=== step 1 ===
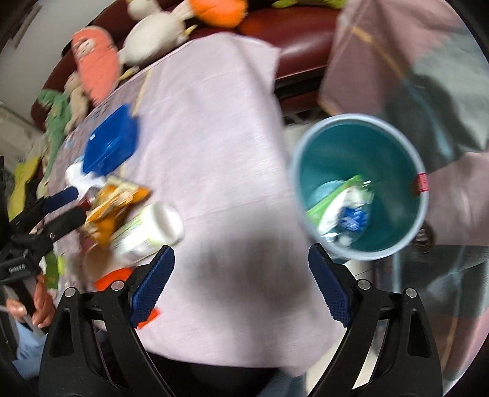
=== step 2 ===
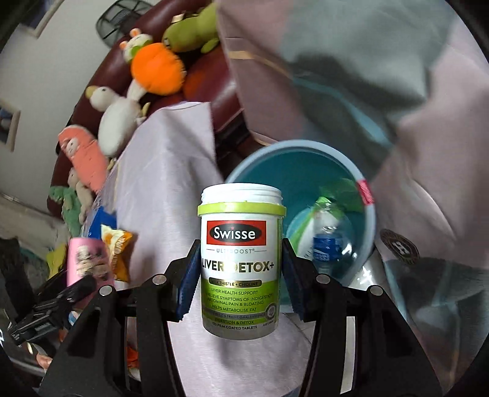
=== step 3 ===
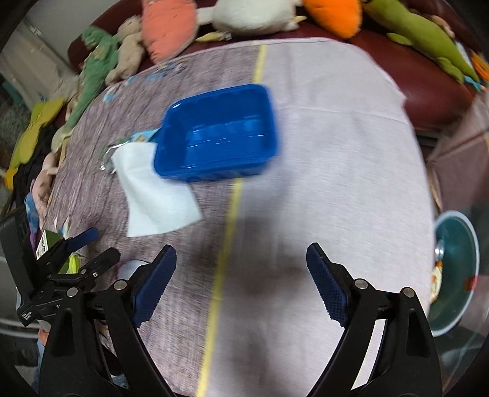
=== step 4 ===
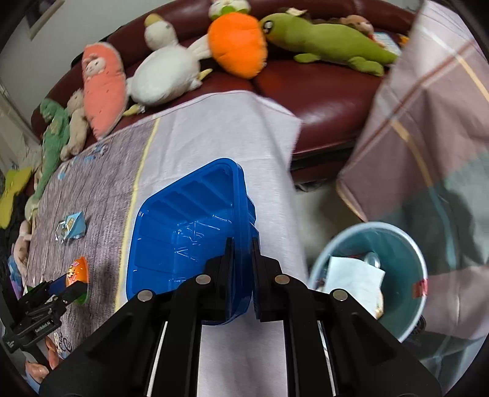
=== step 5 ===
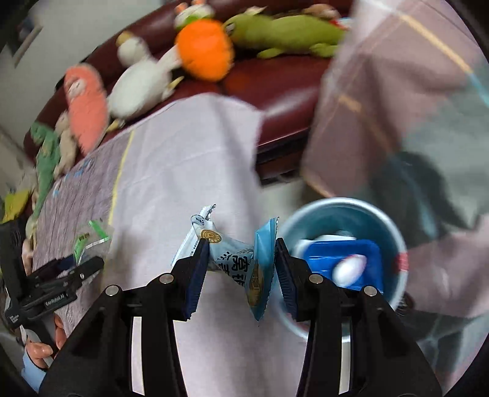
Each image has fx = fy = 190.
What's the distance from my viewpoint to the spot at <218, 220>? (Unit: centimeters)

25

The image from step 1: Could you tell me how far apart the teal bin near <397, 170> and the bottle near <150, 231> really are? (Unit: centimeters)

40

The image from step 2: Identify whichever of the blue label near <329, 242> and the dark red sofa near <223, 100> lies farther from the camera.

dark red sofa

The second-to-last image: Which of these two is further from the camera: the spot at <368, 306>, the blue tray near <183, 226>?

spot at <368, 306>

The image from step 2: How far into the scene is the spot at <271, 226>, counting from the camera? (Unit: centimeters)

10

